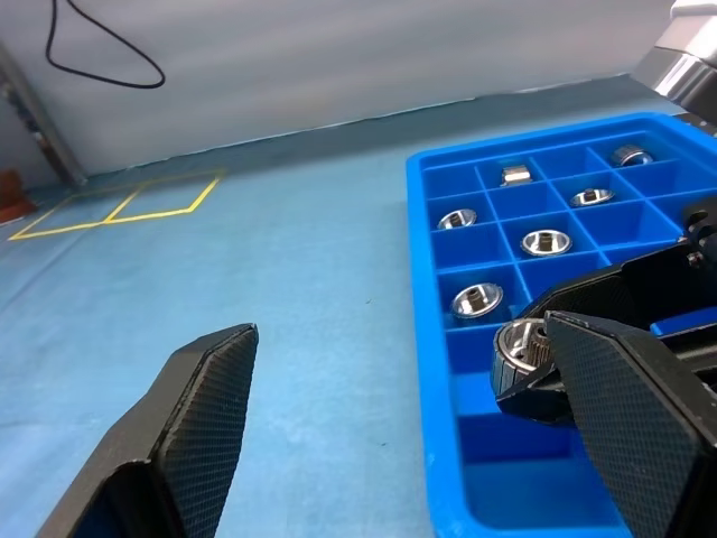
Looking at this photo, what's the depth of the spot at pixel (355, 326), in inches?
11.6 in
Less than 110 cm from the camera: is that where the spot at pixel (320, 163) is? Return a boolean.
True
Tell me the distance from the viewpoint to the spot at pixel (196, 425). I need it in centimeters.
7.1 cm
